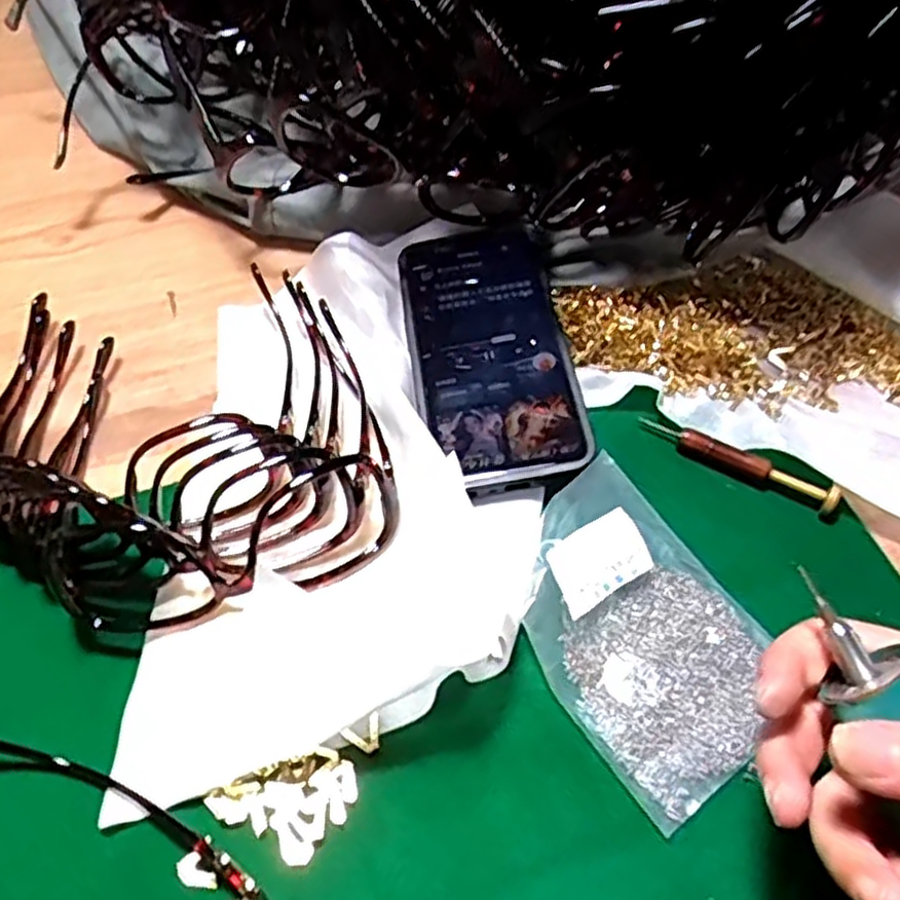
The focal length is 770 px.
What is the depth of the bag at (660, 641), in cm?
32.0
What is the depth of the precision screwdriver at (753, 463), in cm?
38.2
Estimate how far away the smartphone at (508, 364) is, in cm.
39.4
